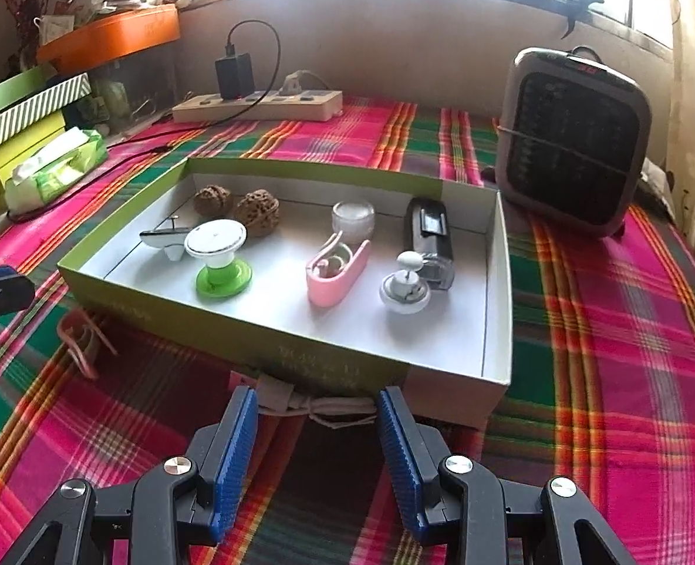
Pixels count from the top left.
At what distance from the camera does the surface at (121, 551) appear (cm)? 9.2 centimetres.
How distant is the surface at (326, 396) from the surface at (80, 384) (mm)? 133 millimetres.
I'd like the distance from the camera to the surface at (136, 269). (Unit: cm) 21.1 centimetres.
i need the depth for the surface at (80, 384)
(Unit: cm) 14.8 centimetres.
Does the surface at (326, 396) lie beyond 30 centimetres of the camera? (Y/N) N.
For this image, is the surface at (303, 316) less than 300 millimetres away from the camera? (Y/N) Y.
